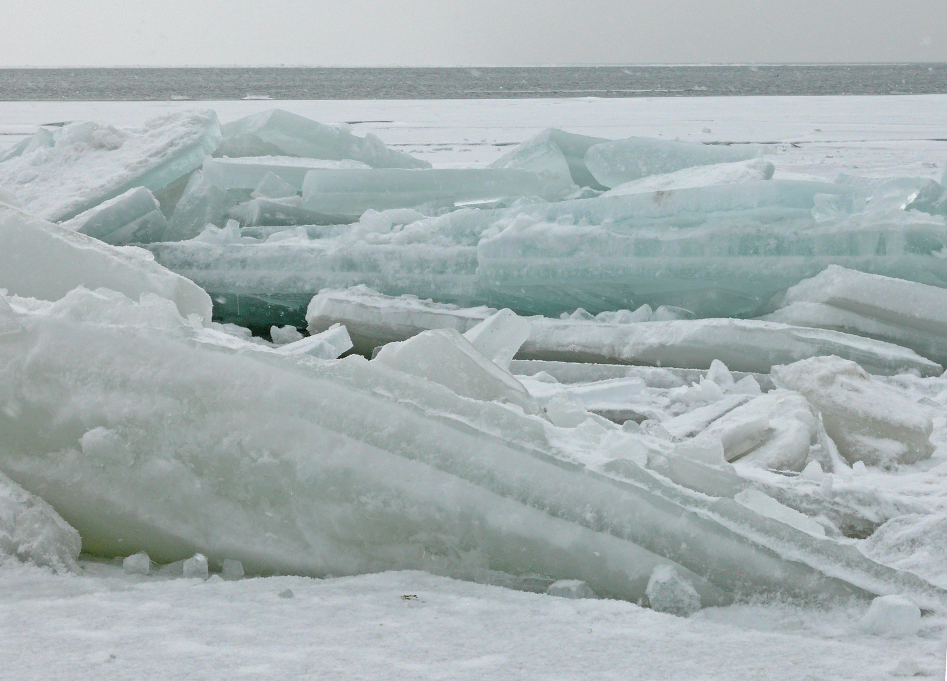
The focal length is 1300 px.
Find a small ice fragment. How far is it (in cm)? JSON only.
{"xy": [456, 367], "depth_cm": 498.6}
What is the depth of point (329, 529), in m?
4.47
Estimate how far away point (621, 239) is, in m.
7.35
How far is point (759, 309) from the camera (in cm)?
728.1
